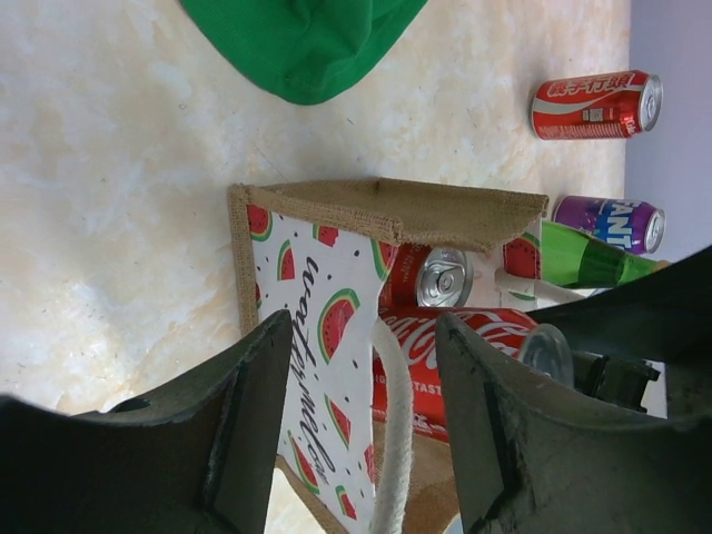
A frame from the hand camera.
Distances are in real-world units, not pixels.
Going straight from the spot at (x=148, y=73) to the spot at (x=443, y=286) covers 21.4 cm.
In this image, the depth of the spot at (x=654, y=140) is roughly 68.1 cm.
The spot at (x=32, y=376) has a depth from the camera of 24.1 cm.
